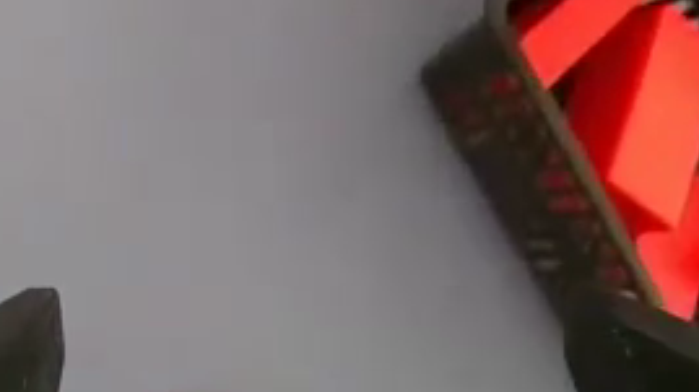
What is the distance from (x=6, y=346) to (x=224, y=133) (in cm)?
14.2

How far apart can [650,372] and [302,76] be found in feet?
0.518

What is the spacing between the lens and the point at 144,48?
21.1cm

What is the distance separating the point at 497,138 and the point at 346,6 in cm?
5.7

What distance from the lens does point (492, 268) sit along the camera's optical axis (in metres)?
0.263

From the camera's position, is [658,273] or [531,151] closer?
[531,151]

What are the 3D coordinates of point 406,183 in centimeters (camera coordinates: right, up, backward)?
(1.6, 0.4, -24.9)

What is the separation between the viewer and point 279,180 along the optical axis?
22.8 cm

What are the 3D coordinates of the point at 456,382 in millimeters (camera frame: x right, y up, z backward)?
(30, -54, -252)

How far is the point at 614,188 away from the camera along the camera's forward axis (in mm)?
244

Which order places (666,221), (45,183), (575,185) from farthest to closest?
(666,221) > (575,185) > (45,183)

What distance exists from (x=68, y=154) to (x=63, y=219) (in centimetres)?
1.6

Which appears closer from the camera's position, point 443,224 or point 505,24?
point 505,24

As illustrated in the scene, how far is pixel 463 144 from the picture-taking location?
251mm

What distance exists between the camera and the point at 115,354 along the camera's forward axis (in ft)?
0.659

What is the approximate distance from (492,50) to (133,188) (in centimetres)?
9.5

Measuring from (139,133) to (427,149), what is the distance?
0.088 meters

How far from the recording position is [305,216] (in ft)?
0.759

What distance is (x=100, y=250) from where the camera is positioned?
20.1 centimetres

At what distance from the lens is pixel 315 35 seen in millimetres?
237

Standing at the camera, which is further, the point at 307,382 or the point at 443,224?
the point at 443,224

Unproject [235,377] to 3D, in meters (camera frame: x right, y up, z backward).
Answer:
(-0.030, -0.047, -0.217)

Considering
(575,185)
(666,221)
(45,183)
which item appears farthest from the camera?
(666,221)
